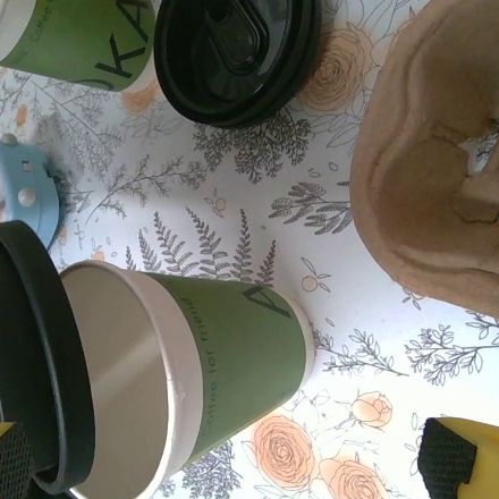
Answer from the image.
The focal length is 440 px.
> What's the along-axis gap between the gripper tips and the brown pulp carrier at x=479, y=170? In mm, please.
104 mm.
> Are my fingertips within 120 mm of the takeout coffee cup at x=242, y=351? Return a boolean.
True
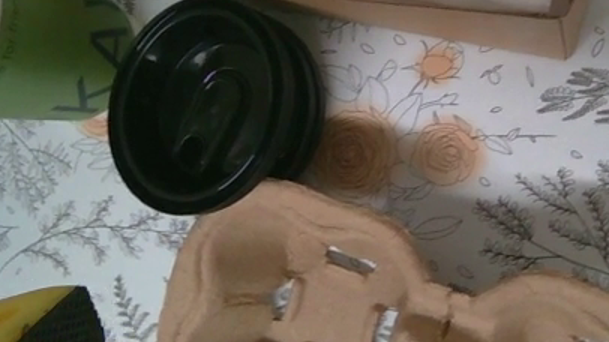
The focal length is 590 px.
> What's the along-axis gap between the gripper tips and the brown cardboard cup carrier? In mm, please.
76 mm.
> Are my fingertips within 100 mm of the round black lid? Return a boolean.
False
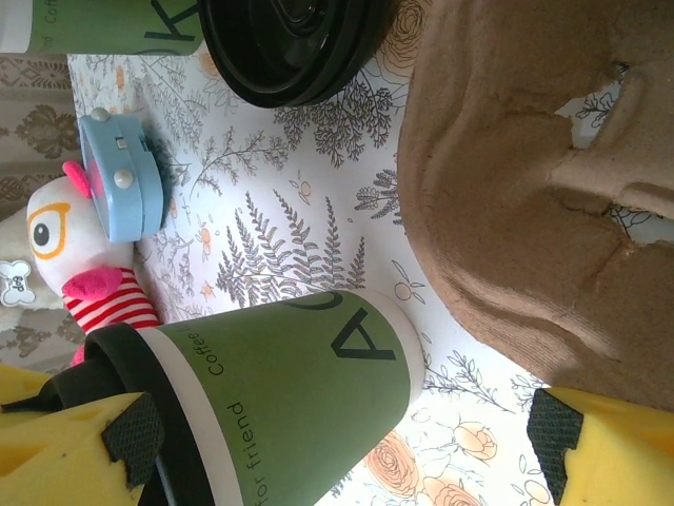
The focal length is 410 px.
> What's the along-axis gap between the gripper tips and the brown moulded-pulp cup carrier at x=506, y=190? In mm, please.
42 mm.
